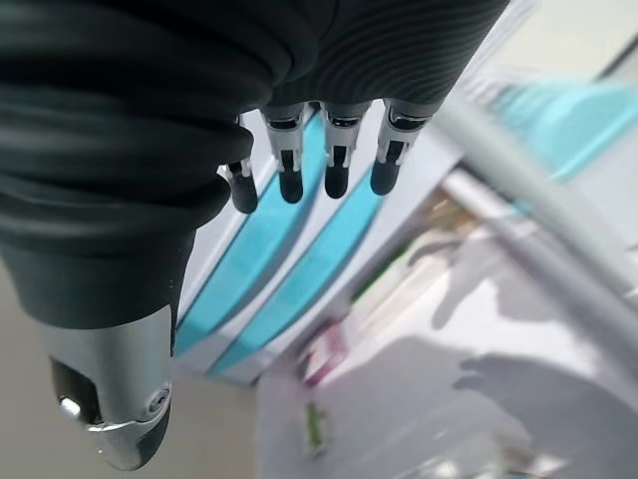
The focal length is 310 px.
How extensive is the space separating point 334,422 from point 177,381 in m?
0.416

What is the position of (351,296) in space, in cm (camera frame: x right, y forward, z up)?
(6.1, 50.9, -9.2)

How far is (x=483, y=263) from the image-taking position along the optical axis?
388mm

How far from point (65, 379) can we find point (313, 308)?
40.9cm

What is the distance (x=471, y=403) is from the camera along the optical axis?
327mm

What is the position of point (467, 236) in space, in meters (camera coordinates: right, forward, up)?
(0.208, 0.418, 0.008)

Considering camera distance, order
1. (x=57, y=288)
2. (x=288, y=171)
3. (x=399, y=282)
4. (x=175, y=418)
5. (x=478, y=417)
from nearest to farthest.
(x=57, y=288), (x=288, y=171), (x=478, y=417), (x=399, y=282), (x=175, y=418)

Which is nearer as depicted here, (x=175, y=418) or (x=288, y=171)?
(x=288, y=171)

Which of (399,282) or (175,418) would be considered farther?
(175,418)

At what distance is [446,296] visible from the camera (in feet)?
1.360

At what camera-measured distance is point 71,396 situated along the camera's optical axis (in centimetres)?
7.2

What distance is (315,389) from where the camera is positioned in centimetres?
53.9

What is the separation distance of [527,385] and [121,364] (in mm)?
348

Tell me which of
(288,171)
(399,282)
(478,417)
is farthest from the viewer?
(399,282)

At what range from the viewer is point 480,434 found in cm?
30.5

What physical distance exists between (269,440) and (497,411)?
1.067 ft

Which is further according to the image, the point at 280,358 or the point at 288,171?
the point at 280,358

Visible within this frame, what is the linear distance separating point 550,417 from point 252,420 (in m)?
0.661

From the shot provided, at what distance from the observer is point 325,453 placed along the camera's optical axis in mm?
459

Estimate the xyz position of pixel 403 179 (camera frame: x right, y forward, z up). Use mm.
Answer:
(101, 348, 71)

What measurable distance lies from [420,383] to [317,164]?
11.78 inches

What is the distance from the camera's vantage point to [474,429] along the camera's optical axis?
31.3 cm

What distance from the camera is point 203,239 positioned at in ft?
1.299
